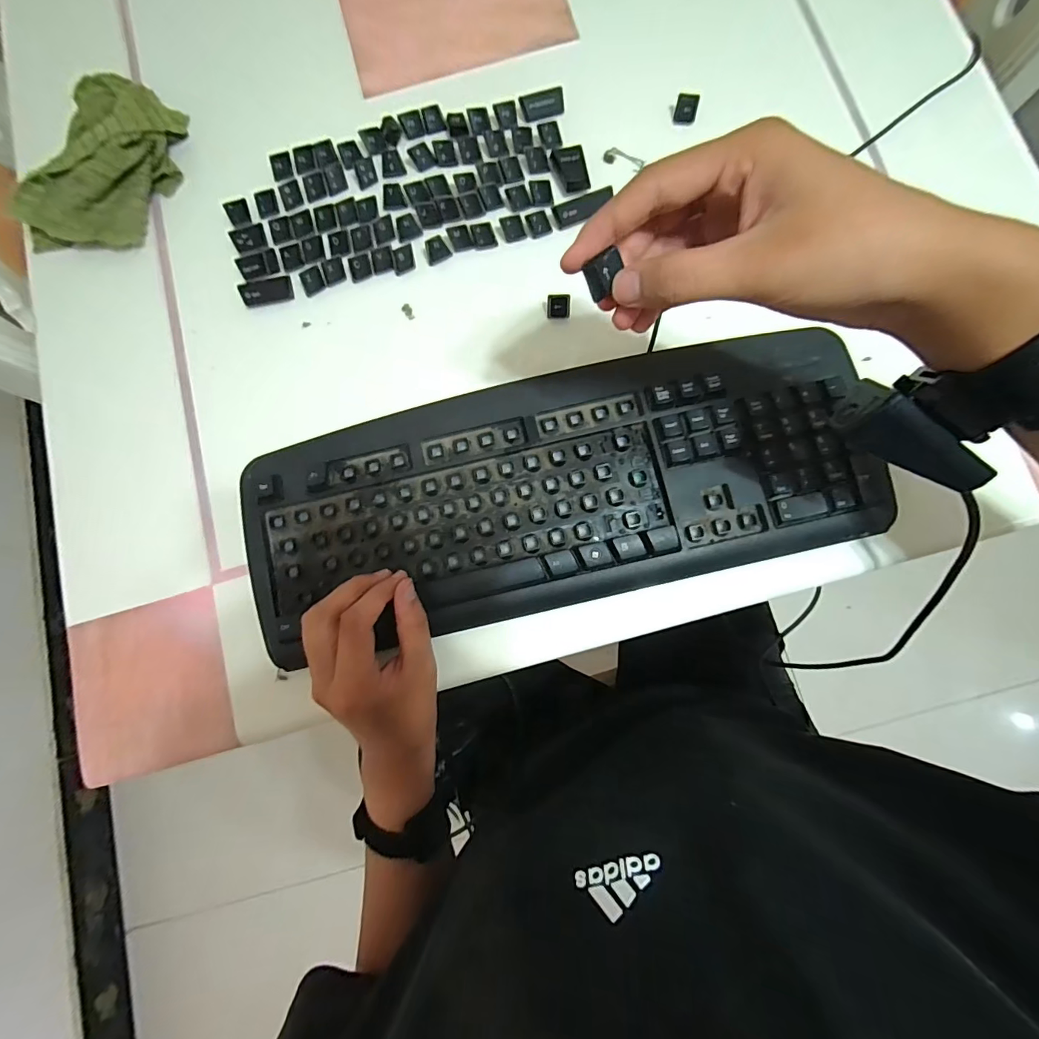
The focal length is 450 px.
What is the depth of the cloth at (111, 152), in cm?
38.1
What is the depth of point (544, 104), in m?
0.382
